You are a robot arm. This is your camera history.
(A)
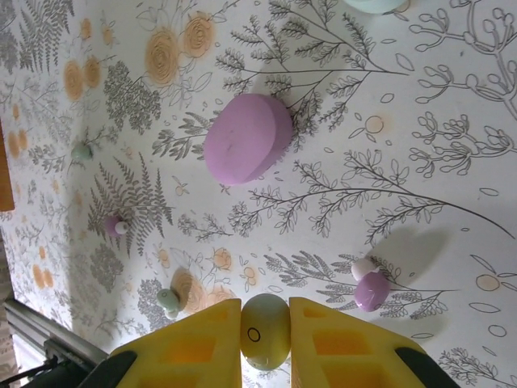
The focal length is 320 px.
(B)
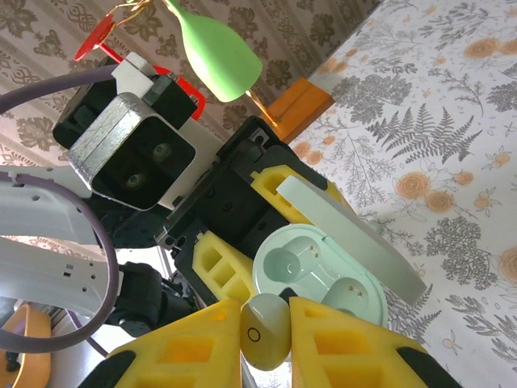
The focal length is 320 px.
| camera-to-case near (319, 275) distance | 12.5 cm |
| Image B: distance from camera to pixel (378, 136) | 48.4 cm |
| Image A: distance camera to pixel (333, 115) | 17.2 cm |
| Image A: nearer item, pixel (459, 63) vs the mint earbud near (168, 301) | Pixel (459, 63) |
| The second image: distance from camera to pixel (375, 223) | 40.6 cm |
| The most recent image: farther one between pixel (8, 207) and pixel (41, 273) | Pixel (41, 273) |
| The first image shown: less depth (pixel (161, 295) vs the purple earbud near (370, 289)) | The purple earbud near (370, 289) |
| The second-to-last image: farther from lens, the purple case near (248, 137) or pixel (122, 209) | Pixel (122, 209) |
